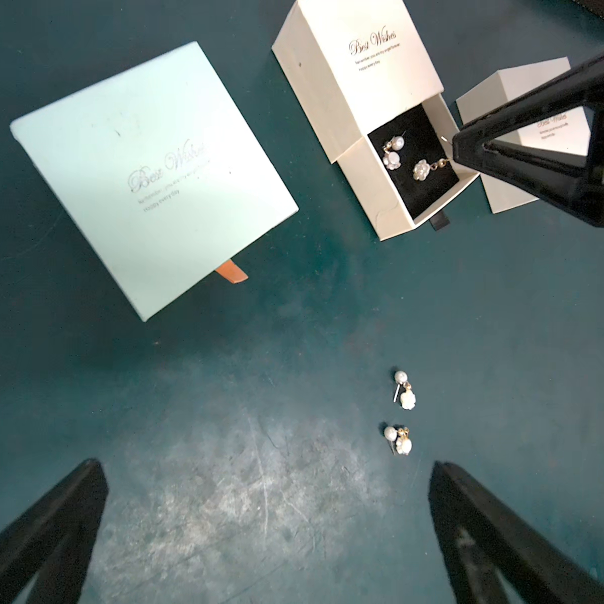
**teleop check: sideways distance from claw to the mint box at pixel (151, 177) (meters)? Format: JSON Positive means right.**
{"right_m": -0.051}

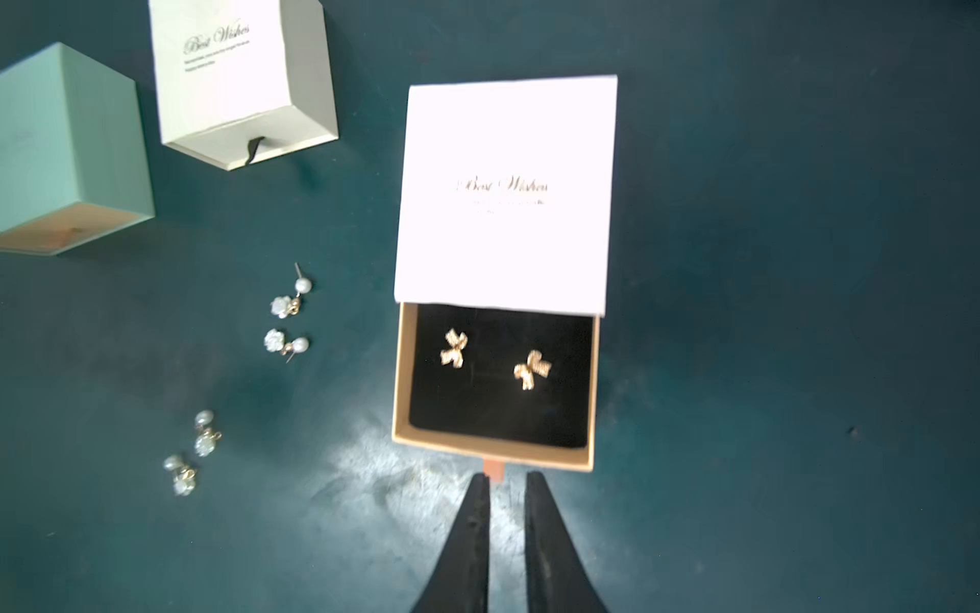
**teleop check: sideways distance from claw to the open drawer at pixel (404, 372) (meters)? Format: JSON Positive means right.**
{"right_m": -0.044}

